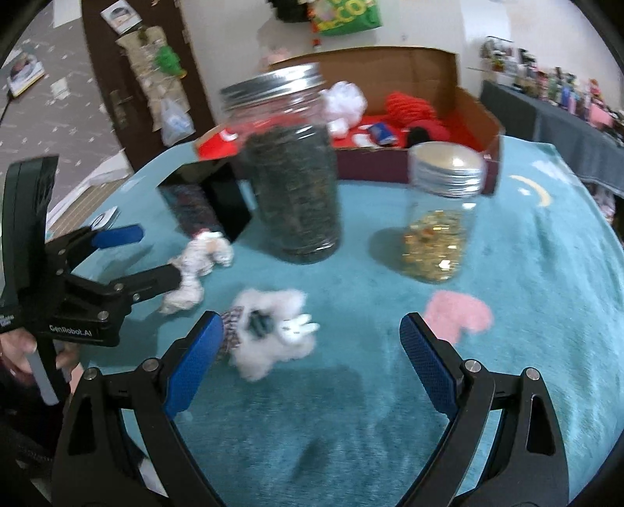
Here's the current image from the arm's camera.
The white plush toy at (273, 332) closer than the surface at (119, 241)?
yes
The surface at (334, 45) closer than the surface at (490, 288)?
no
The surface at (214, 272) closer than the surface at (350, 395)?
no
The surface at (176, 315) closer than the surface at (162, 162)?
yes
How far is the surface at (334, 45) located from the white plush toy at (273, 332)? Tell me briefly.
~144 cm
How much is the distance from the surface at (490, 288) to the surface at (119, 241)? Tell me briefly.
About 31 cm.
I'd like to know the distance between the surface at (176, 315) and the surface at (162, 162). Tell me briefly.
53 cm
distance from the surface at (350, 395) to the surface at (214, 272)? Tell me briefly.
They're about 14 cm apart.
